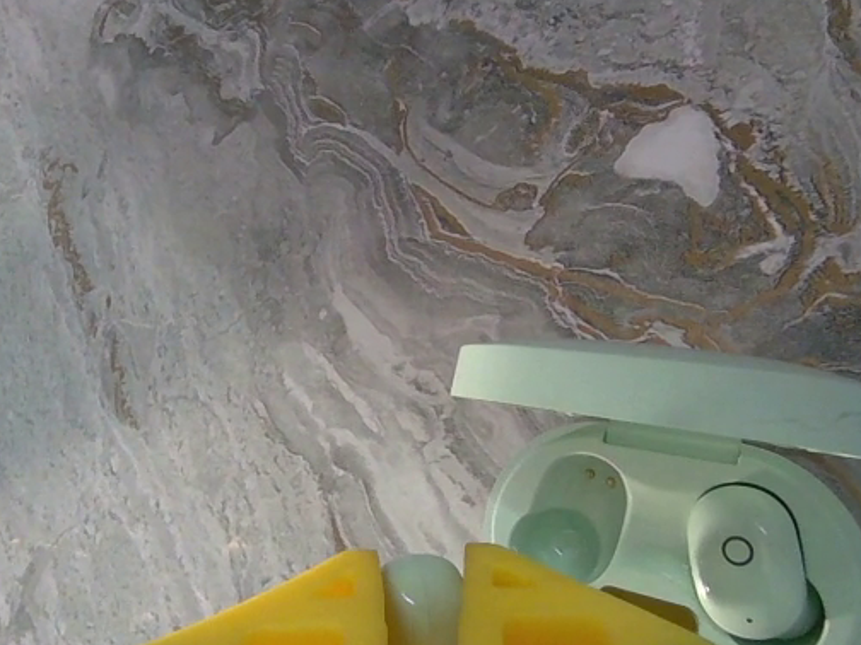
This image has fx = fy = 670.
1. How wide does the pale earbud at pixel (755, 596) measure?
1.5 cm.
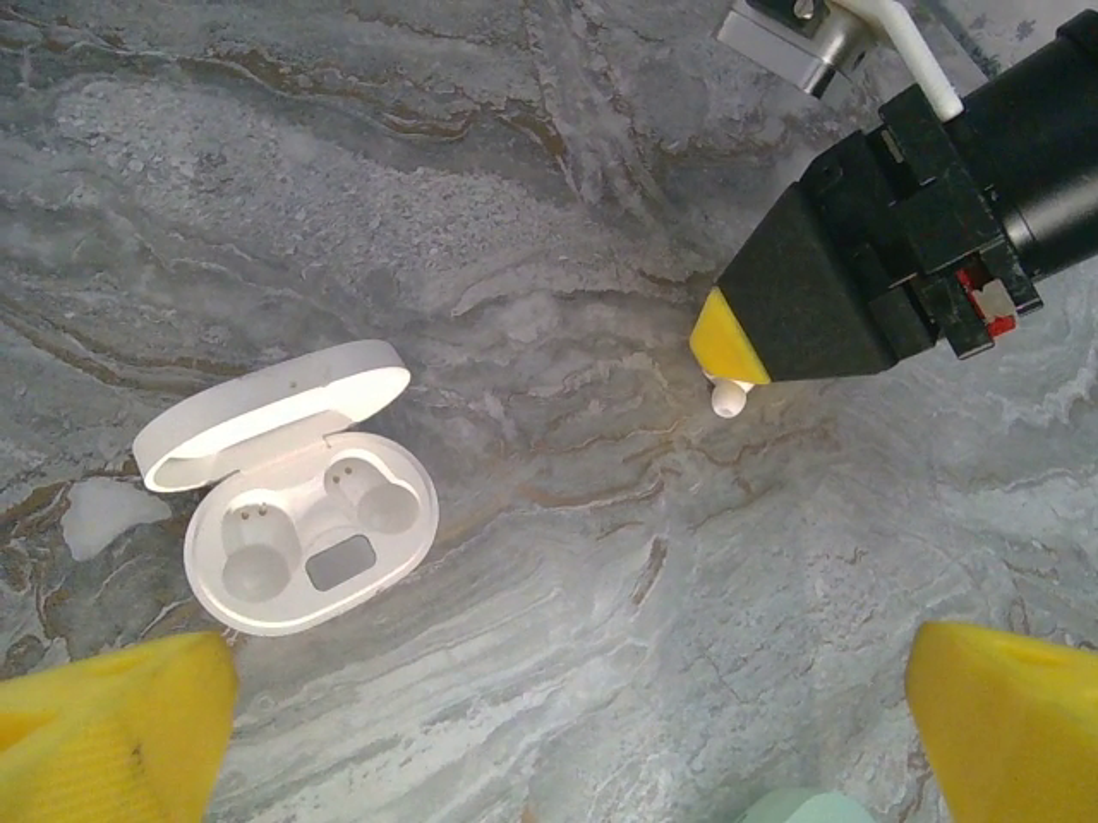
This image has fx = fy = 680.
2. How wide does the white charging case at pixel (318, 518) measure?
(1) 13.9 cm
(2) 5.3 cm
(3) 8.6 cm
2
